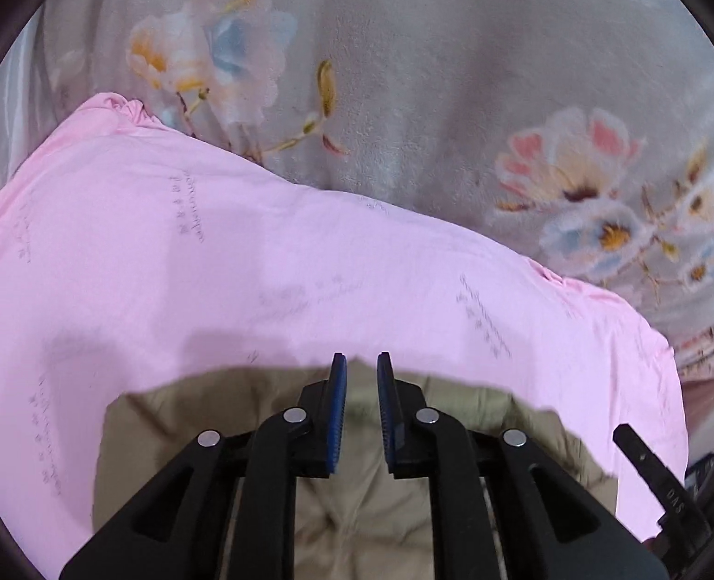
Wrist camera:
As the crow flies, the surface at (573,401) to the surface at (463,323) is 19.7 centimetres.
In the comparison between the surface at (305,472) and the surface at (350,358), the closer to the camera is the surface at (305,472).
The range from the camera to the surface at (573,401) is 26.4 centimetres.
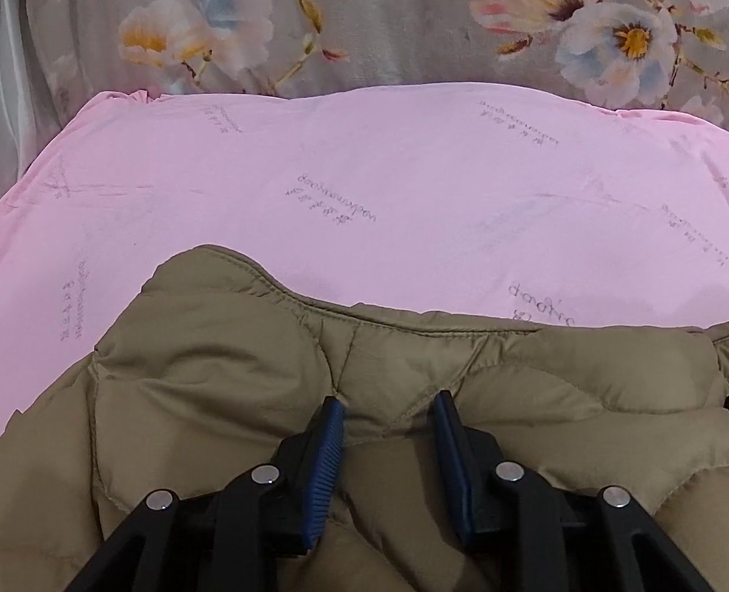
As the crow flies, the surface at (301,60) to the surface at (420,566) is 55.8 centimetres.
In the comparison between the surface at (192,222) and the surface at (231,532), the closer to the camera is the surface at (231,532).
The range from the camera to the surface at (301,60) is 43.8 centimetres.
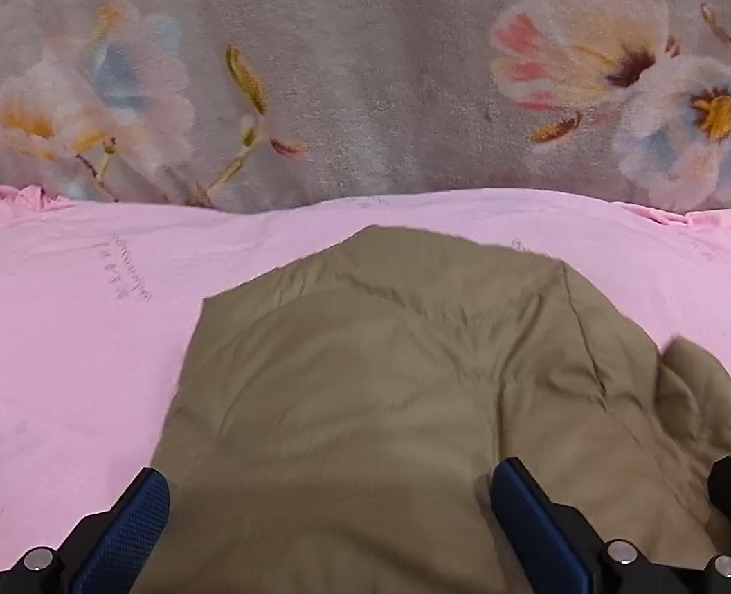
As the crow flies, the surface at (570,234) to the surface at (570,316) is 20.6 centimetres.
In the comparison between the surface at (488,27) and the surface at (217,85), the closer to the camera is the surface at (488,27).
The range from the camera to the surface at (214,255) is 34.4 centimetres.
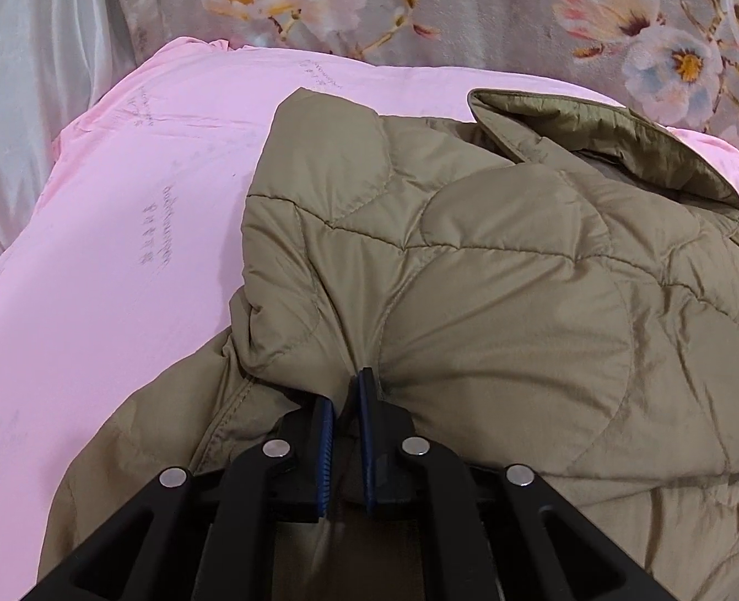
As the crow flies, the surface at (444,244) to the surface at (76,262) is 25.6 centimetres.
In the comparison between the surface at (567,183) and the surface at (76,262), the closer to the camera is the surface at (567,183).
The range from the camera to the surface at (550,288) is 11.9 centimetres.
